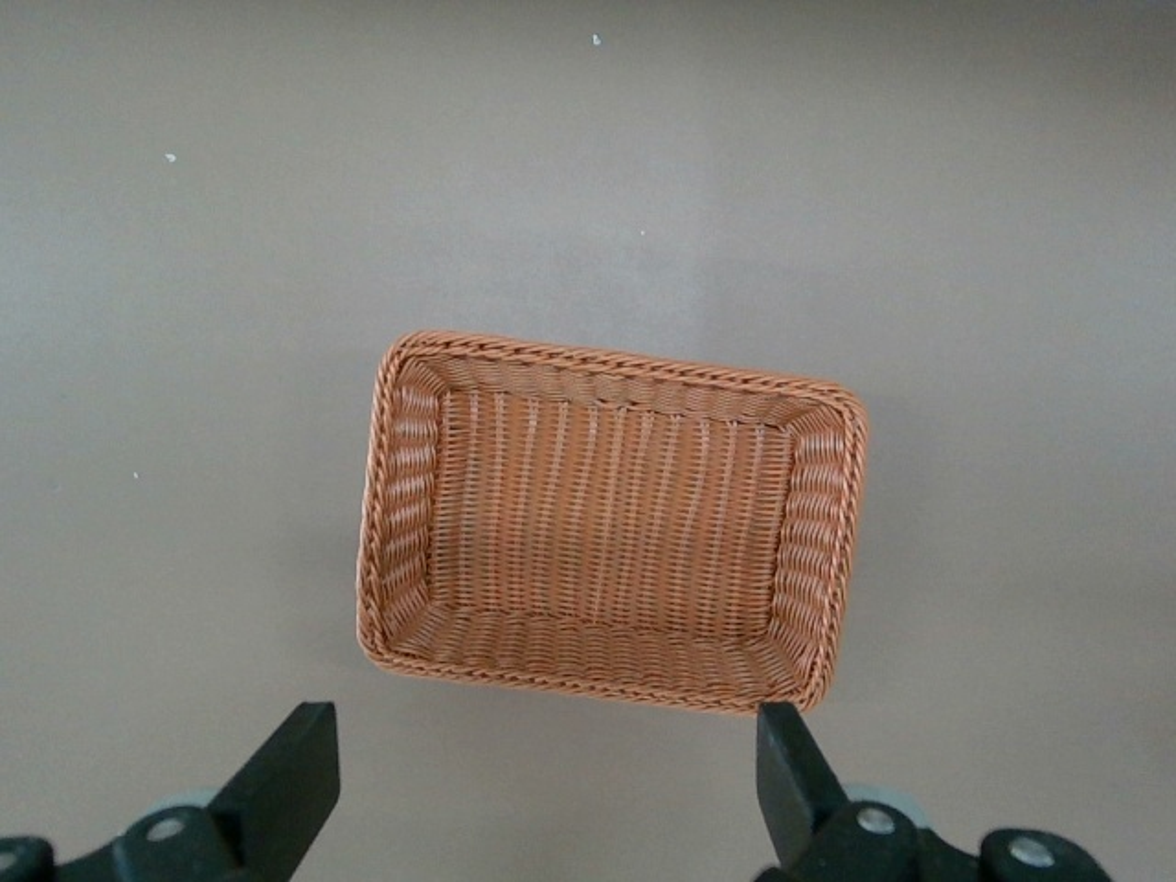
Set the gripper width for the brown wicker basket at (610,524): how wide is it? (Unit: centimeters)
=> It measures about 24.0 centimeters.
